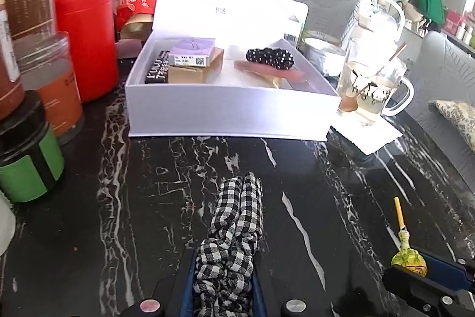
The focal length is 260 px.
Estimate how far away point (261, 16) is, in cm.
37.2
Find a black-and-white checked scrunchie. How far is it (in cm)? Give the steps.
Position in the image: (224, 261)
Endpoints: (196, 262), (252, 269)
Size in pixels = sqrt((252 - 196)**2 + (269 - 262)**2) = 56 px
True size ~ 2.4 cm
Distance from the camera = focal length * true size / size in pixels = 260 * 2.4 / 56 = 11.1 cm
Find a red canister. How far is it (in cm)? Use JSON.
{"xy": [83, 10], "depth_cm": 20.1}
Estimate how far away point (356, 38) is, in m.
0.37
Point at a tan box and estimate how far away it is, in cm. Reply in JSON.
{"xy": [178, 75], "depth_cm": 28.9}
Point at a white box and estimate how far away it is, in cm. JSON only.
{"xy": [300, 111], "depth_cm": 24.9}
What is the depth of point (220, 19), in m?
0.36
